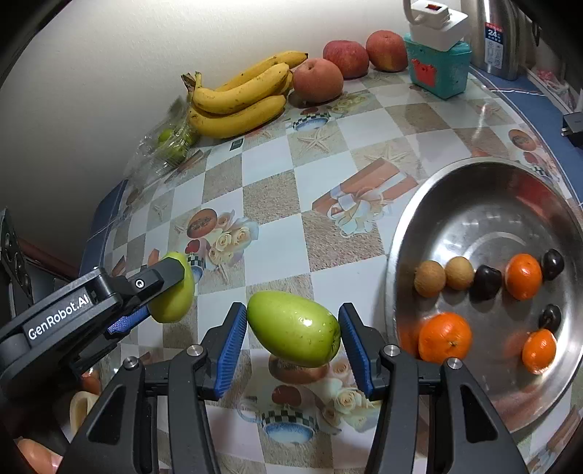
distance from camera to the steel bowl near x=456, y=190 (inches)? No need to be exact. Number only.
6
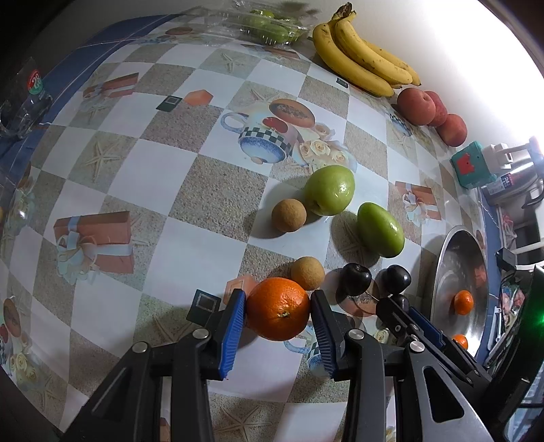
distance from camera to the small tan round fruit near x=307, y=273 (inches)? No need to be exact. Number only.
6
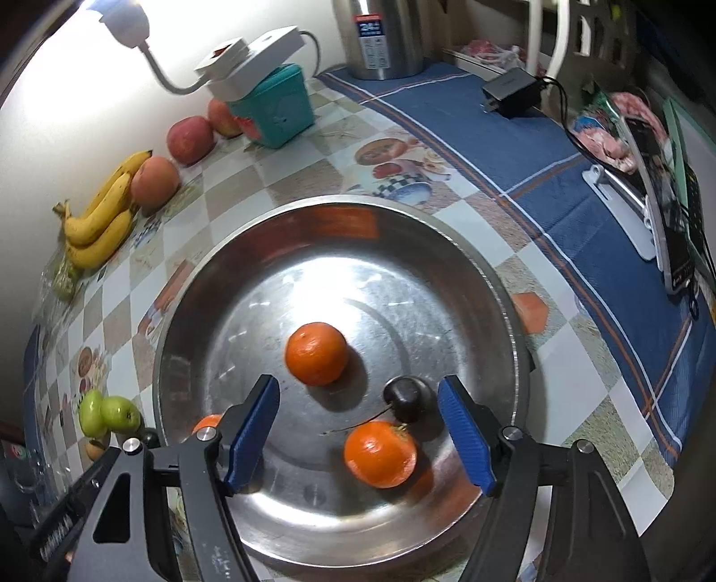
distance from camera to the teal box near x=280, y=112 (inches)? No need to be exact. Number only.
9
